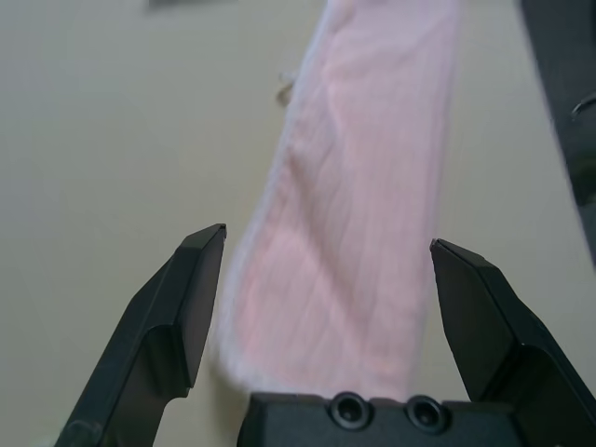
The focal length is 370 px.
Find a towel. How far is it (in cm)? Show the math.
Location: (362, 186)
Endpoints: (266, 186), (435, 203)
Size in pixels = sqrt((435 - 266)^2 + (203 - 186)^2) = 170 px
Physical size ≈ 10.6 cm
Distance from the camera = focal length * physical size / size in pixels = 370 * 10.6 / 170 = 23.1 cm
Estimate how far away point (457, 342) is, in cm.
10.4
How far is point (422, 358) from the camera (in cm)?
18.7
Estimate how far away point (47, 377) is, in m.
0.217
